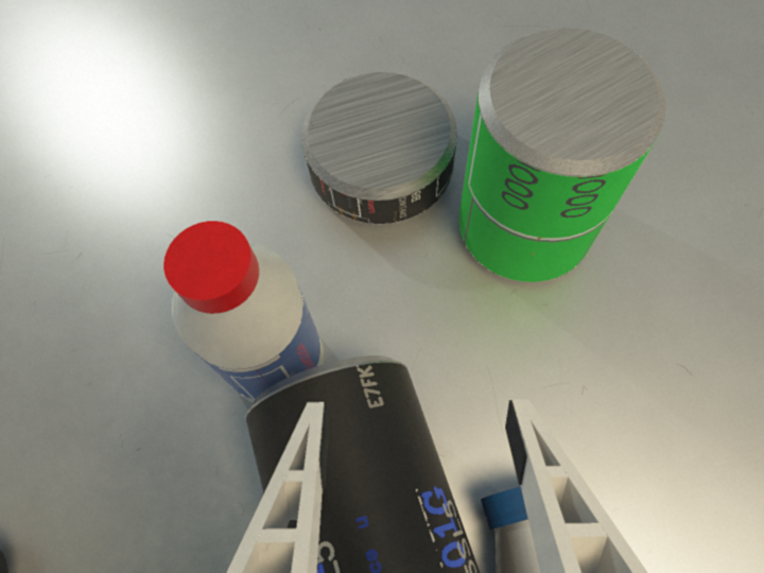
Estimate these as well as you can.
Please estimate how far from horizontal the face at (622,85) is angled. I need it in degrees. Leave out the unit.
0
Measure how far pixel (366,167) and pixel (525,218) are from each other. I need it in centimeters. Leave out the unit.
9.5
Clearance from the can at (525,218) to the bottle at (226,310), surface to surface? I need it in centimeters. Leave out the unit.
9.3
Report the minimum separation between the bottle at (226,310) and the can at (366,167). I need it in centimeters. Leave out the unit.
6.3
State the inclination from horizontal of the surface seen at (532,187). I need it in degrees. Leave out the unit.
90
